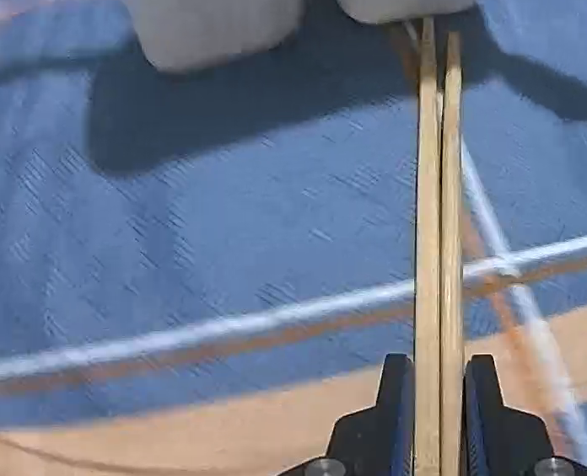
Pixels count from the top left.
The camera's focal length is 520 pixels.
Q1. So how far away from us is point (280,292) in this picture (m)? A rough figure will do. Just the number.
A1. 0.14

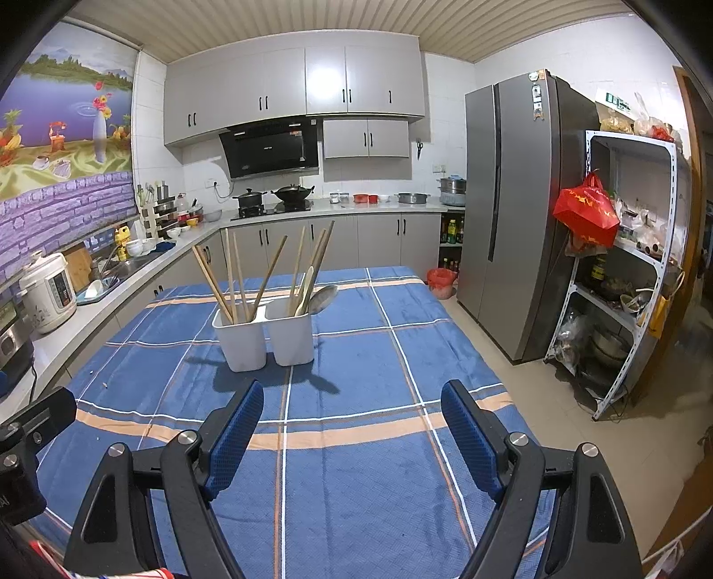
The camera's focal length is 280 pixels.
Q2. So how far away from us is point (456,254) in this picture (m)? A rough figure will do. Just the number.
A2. 2.52

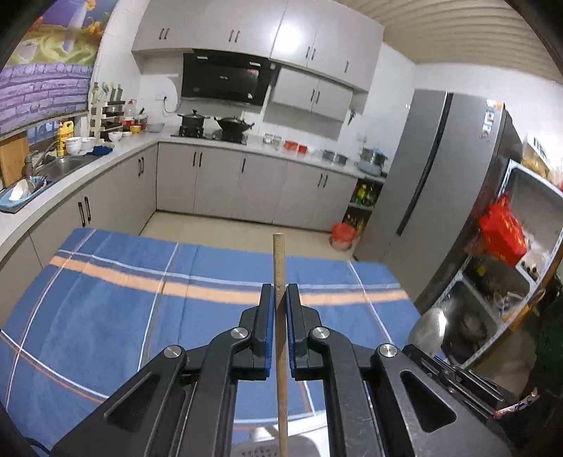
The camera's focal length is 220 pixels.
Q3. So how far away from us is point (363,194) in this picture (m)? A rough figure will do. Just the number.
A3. 2.24

